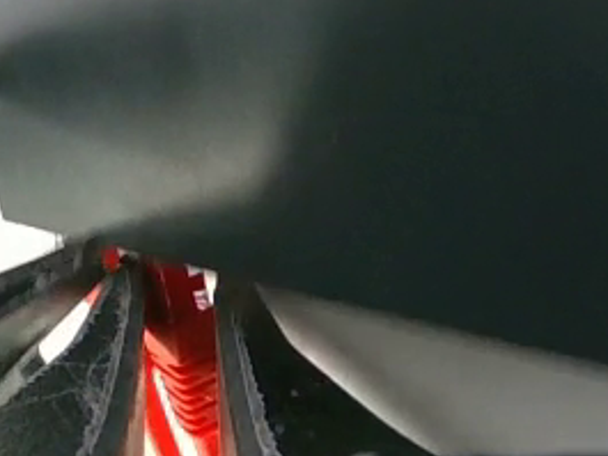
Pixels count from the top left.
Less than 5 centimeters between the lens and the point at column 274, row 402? No.
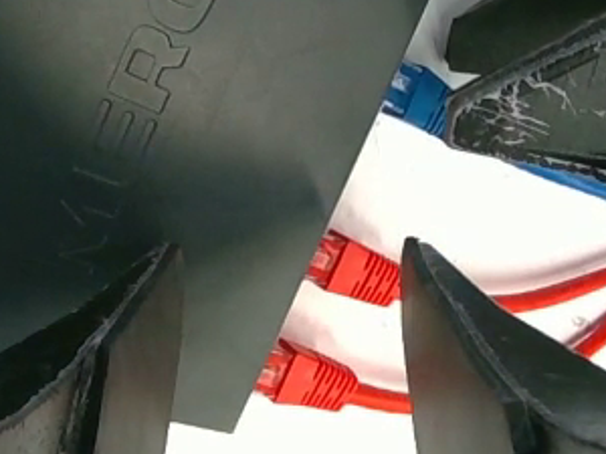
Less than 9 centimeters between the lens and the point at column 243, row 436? No.
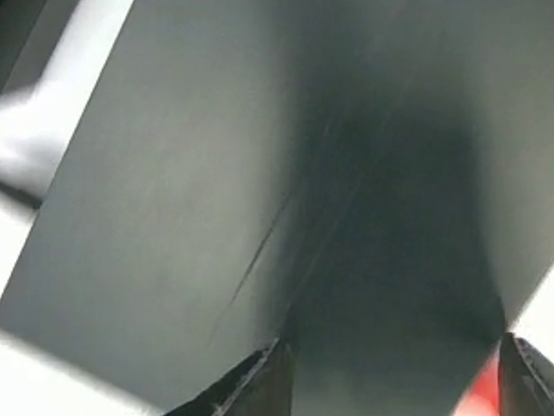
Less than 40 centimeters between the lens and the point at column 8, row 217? Yes.
